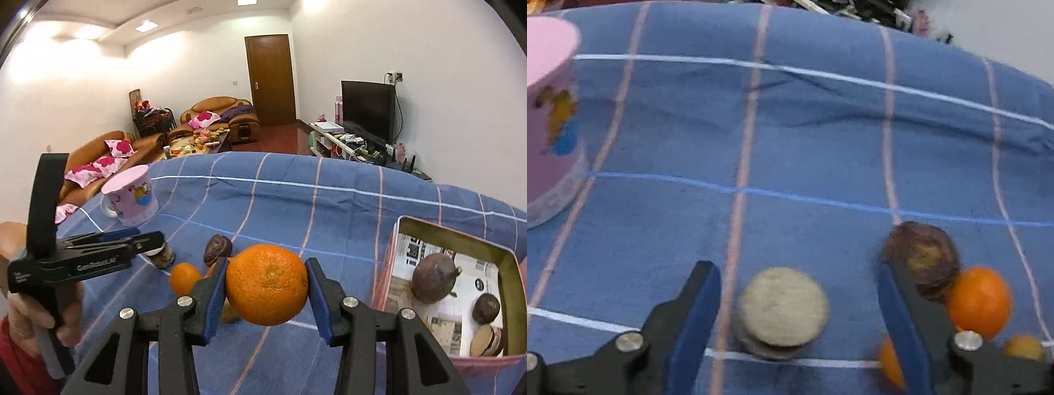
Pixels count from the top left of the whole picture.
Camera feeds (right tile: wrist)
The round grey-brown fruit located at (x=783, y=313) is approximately 3 centimetres in width.
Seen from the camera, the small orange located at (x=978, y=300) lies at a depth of 15 centimetres.
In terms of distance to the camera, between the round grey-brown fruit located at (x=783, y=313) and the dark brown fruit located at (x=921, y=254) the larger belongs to the dark brown fruit.
